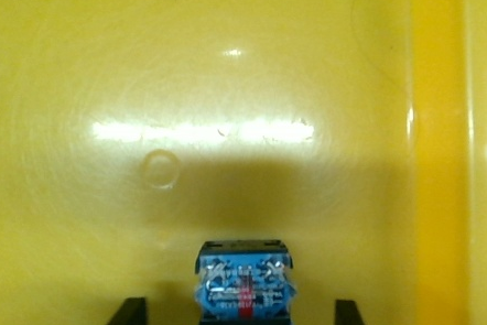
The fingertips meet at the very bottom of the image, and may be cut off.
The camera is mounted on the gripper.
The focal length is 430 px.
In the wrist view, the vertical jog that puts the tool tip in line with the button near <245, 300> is 1.2 cm up.
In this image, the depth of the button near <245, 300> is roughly 15.2 cm.
